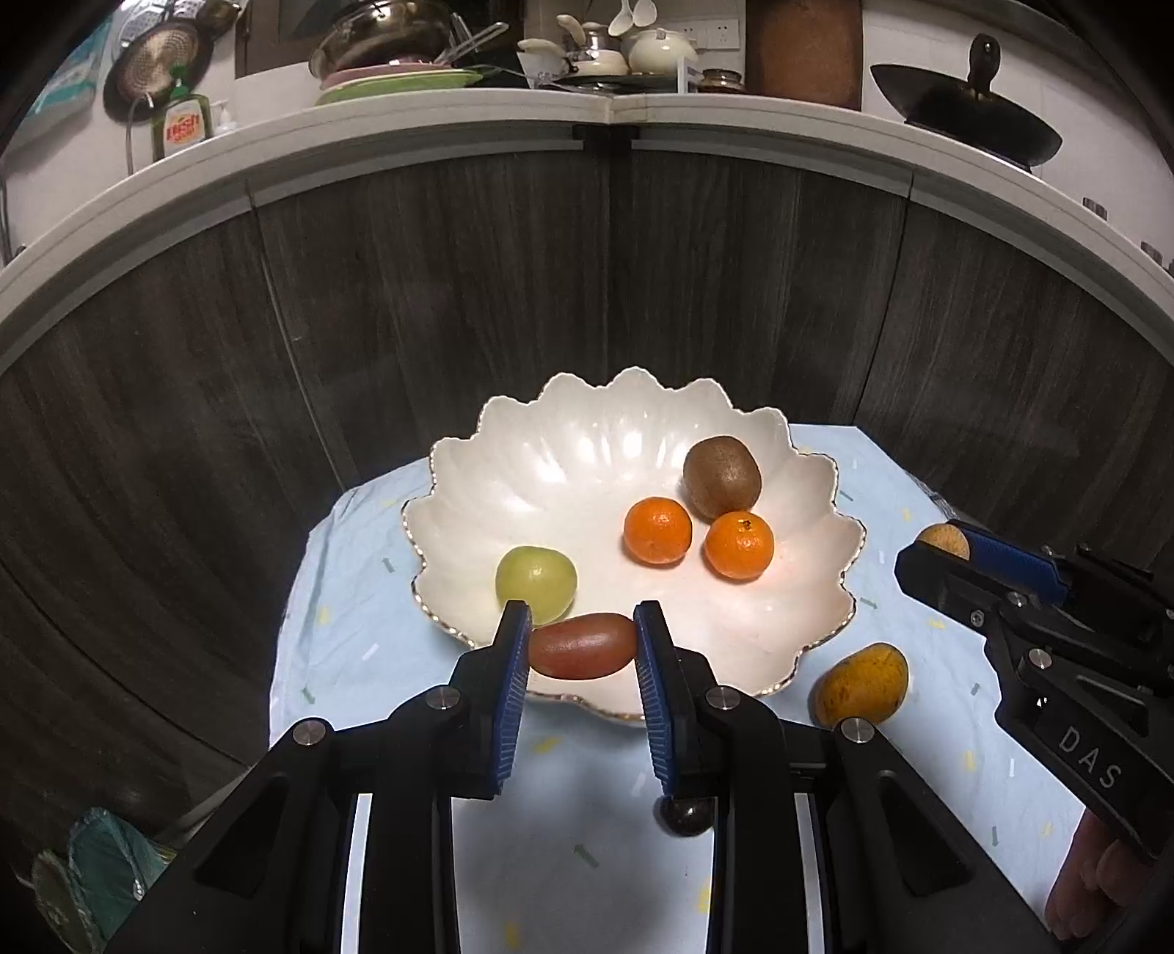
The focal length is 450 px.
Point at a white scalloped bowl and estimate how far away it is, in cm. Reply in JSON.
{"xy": [556, 468], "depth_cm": 35.9}
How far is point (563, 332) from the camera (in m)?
0.600
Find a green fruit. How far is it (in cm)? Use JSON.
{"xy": [536, 574], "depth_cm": 24.6}
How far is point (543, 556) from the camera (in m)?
0.251
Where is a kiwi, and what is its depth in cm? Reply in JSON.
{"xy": [723, 478], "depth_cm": 30.2}
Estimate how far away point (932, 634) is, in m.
0.248
